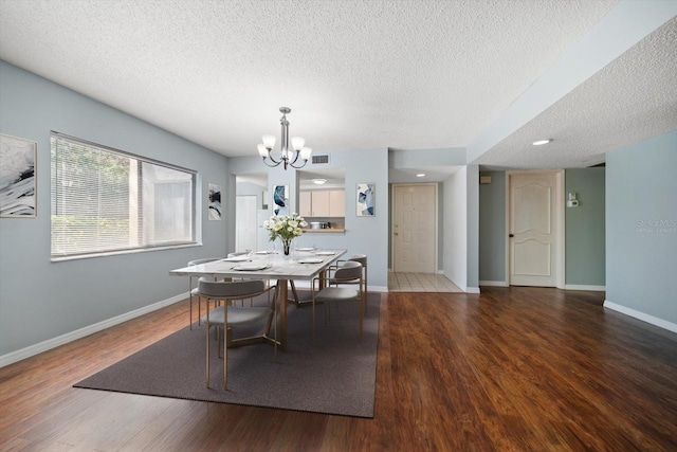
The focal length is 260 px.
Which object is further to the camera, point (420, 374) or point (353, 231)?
point (353, 231)

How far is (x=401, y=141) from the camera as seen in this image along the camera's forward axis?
14.7 feet

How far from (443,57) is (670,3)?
3.96 feet

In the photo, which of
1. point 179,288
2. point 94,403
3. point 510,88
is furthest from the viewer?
point 179,288

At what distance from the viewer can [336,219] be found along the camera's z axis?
7277mm

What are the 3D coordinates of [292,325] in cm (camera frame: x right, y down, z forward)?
(-55, 118, 314)

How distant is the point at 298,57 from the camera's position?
2.20m

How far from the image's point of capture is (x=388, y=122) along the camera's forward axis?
3617 mm

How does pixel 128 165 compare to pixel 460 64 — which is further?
pixel 128 165

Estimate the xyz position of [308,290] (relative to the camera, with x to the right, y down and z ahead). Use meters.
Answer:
(-0.56, 1.19, 4.88)

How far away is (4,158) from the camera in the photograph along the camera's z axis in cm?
224

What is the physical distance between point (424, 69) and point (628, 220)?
12.1 ft

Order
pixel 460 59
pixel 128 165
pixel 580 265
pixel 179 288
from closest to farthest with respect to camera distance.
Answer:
pixel 460 59 < pixel 128 165 < pixel 179 288 < pixel 580 265

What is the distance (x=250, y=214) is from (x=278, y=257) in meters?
5.45

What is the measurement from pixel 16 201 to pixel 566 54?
4.76 m

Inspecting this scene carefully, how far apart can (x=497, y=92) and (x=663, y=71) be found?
116 cm

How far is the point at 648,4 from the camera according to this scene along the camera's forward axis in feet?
4.86

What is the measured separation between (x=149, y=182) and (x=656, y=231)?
6677mm

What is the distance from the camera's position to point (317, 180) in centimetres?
659

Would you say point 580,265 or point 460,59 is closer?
point 460,59

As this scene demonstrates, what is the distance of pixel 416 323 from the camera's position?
10.6 feet

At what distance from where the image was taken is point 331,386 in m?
1.91

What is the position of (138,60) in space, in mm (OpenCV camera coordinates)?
(-1713, -1410, 2264)
